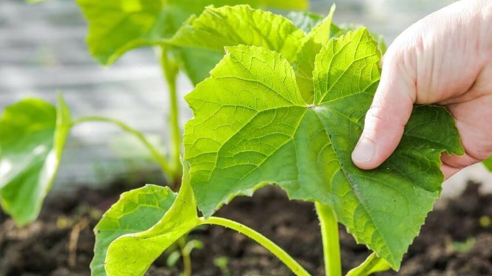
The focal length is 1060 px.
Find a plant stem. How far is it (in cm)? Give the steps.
Position in the image: (172, 109)
Endpoints: (164, 46), (179, 179)
Apparent span = √((179 − 164)² + (179 − 46)²) = 134 px
Actual span ≈ 9.8 cm
Depth = focal length × actual span ÷ apparent span = 1060 × 9.8 ÷ 134 = 77.5 cm
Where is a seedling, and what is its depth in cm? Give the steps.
Position in the image: (284, 147)
Endpoints: (95, 231), (444, 108)
Apparent span = √((444 − 95)² + (231 − 108)²) = 370 px
Actual span ≈ 18.4 cm
Depth = focal length × actual span ÷ apparent span = 1060 × 18.4 ÷ 370 = 52.7 cm
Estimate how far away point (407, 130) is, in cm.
54.1
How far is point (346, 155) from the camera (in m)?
0.530
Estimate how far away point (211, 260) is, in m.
0.767
